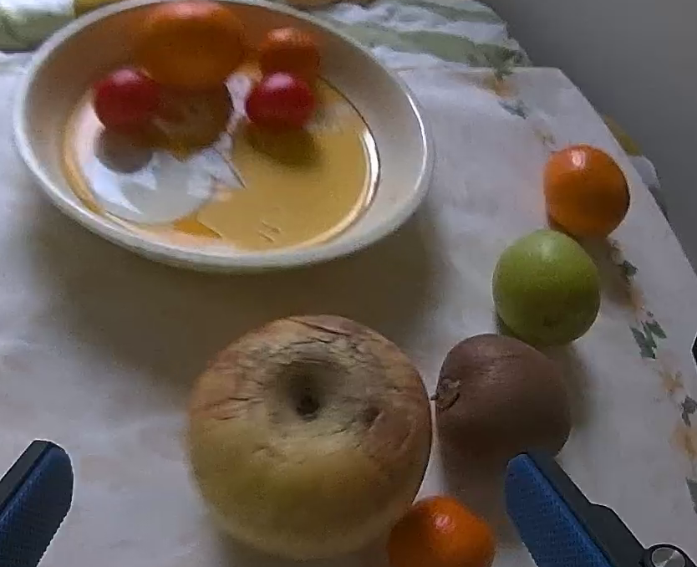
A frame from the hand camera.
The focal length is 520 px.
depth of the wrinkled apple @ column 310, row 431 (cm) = 12.5
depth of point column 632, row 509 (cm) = 21.0
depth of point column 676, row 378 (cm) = 27.0
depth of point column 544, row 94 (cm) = 39.6
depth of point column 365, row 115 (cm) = 27.9
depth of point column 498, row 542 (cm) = 18.2
